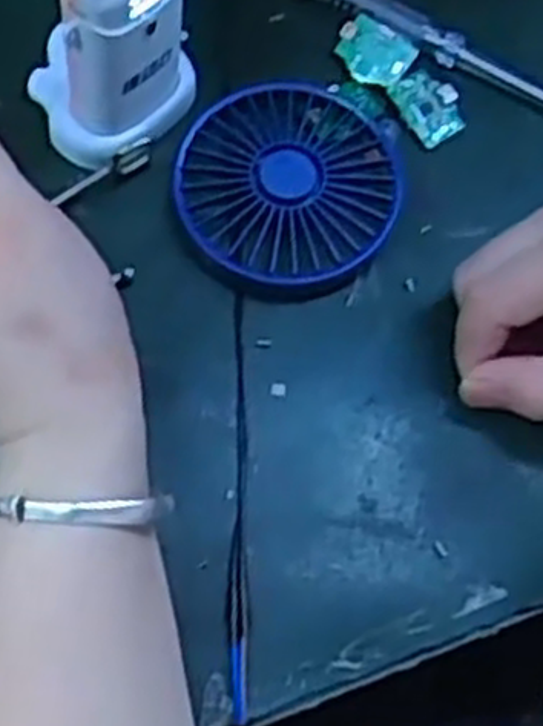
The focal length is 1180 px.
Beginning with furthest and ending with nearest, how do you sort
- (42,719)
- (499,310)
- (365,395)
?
(365,395)
(499,310)
(42,719)

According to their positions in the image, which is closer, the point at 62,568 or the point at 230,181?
the point at 62,568

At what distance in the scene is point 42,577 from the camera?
0.338 meters

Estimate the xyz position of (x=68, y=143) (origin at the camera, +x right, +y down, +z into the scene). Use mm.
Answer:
(-80, -87, 459)

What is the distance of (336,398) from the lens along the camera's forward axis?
0.441m

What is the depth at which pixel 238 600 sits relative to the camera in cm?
40.9

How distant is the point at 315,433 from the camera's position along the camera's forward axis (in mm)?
435

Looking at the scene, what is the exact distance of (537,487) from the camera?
1.424 feet

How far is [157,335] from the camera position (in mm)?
436

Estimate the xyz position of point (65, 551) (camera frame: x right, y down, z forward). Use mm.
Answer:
(-59, 54, 339)

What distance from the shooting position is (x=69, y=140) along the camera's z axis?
457 millimetres

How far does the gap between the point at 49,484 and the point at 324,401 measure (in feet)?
0.438

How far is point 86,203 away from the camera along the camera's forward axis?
451 mm

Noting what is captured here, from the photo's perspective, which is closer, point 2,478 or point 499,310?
point 2,478

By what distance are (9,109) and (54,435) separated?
0.183m

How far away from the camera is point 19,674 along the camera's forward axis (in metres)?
0.336

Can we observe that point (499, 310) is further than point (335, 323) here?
No

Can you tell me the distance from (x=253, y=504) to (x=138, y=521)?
0.270ft

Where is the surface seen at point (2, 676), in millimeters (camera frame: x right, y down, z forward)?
(-77, 89, 337)

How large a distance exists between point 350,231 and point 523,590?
144 mm

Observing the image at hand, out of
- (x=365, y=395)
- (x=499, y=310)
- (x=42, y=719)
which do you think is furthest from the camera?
(x=365, y=395)

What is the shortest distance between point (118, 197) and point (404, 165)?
11.4cm
